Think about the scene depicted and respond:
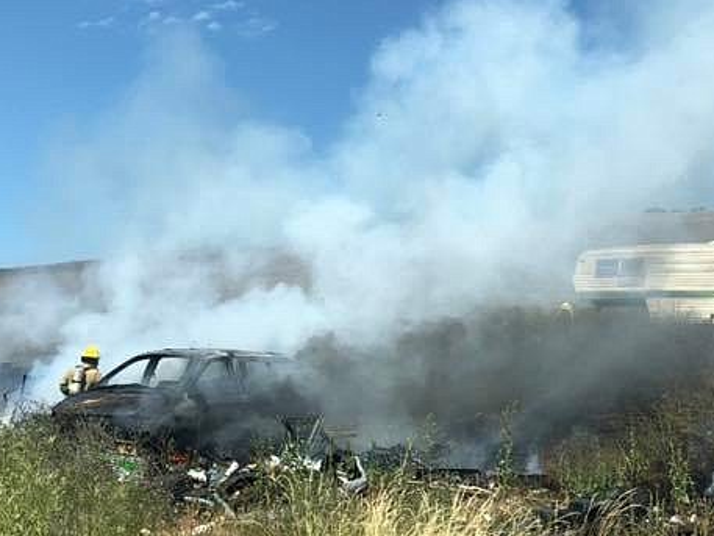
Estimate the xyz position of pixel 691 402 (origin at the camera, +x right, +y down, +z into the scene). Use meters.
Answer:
(4.88, 1.96, 15.21)

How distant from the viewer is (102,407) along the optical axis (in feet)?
44.0

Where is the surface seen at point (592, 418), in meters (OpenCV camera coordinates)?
(3.59, 2.28, 15.94)

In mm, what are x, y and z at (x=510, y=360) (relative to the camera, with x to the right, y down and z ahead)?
(3091, 1864, 21267)

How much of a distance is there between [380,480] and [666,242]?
23227 mm

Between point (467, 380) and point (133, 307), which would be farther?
point (133, 307)

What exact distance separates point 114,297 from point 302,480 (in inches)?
893

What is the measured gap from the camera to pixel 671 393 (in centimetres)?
1592

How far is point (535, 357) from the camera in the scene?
21314 millimetres

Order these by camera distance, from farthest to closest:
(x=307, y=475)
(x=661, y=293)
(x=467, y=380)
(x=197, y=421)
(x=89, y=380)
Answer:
(x=661, y=293) → (x=467, y=380) → (x=89, y=380) → (x=197, y=421) → (x=307, y=475)

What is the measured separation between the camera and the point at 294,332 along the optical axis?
992 inches

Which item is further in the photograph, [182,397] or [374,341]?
[374,341]

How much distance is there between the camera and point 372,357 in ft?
69.8

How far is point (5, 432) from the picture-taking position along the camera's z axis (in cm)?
1067

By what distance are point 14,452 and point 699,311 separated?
21.7 m

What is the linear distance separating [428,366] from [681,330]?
5.15m

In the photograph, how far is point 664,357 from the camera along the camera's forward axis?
19336 millimetres

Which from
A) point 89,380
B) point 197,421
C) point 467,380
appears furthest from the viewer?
point 467,380

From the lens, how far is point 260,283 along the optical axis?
27953 millimetres

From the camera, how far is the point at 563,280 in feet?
91.9

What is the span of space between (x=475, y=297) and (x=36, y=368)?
36.2 feet

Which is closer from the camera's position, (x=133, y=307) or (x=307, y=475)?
(x=307, y=475)

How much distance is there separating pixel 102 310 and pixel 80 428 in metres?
18.2
